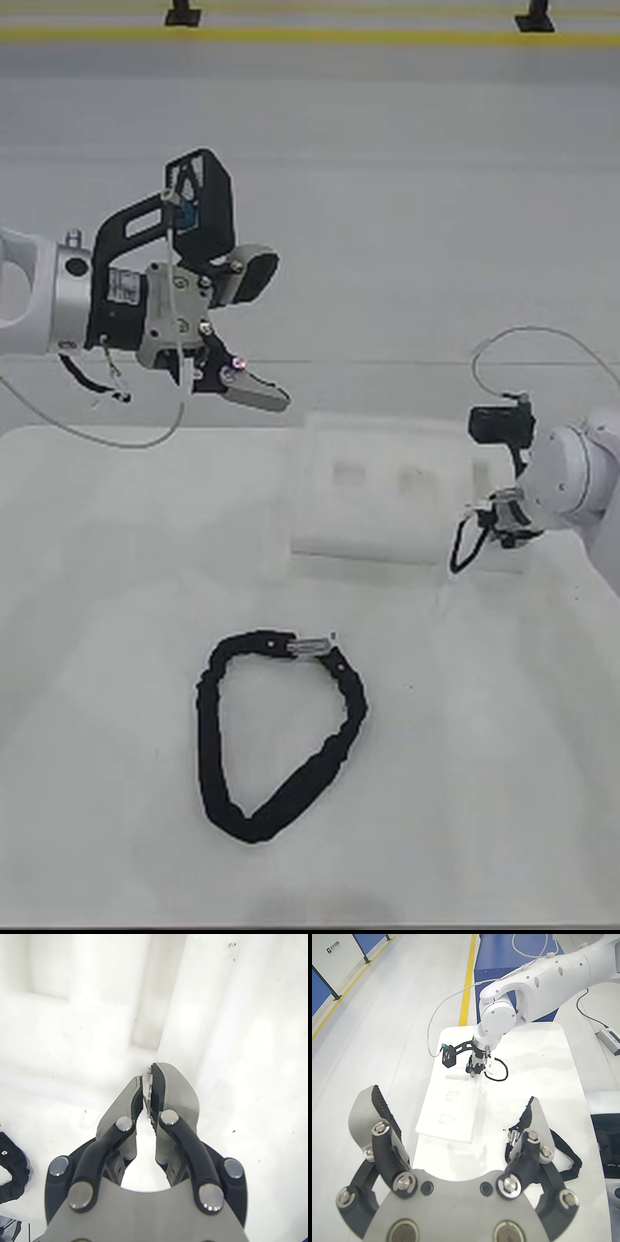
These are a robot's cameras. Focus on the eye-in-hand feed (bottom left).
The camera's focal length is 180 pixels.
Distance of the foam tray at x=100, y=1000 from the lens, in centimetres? 14 cm
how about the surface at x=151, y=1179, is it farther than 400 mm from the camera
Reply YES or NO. NO
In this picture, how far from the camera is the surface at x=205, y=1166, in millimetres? 69 mm
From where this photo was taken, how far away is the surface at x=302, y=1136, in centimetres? 20 cm
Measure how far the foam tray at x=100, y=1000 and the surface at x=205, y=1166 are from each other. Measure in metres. 0.15 m
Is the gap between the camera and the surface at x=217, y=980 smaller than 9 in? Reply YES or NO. YES
